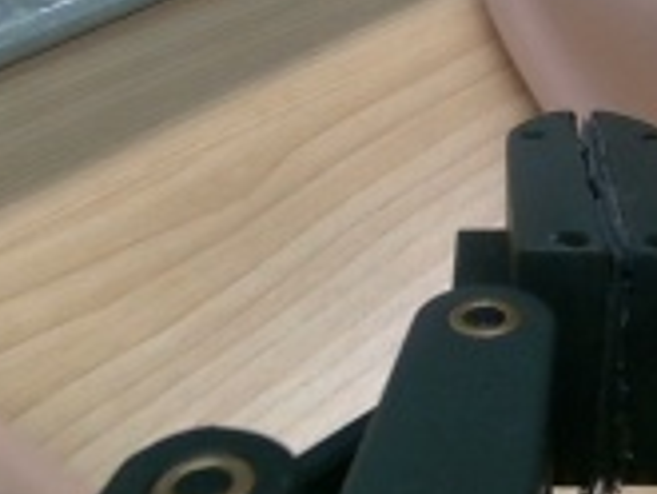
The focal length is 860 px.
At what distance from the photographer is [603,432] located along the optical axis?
79 millimetres

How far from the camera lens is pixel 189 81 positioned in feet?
0.85

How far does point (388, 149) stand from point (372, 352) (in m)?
0.06

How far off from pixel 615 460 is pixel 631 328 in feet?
0.04

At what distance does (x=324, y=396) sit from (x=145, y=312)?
4.8cm

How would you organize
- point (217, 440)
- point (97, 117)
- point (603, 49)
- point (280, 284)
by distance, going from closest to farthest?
point (217, 440) → point (603, 49) → point (280, 284) → point (97, 117)

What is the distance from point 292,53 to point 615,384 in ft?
0.66

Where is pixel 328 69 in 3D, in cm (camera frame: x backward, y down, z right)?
(-25.8, -5.2, 0.1)

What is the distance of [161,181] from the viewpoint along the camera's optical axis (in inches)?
9.49

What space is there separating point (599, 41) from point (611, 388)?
14.3cm

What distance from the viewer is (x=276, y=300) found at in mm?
220

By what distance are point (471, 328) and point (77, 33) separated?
0.728ft

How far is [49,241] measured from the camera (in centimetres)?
23.3

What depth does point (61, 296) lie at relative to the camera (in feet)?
0.74

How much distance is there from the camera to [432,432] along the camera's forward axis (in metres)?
0.06

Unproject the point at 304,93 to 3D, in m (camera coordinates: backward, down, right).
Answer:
(-0.254, -0.044, -0.006)

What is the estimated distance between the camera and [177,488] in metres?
0.07

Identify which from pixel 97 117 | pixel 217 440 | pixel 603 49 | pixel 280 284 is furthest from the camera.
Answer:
pixel 97 117

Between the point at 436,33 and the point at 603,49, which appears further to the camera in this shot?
the point at 436,33

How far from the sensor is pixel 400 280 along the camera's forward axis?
220mm

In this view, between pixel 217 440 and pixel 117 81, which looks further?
pixel 117 81

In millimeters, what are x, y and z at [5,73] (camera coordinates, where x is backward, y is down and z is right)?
(-263, -49, -88)

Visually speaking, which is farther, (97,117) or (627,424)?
(97,117)
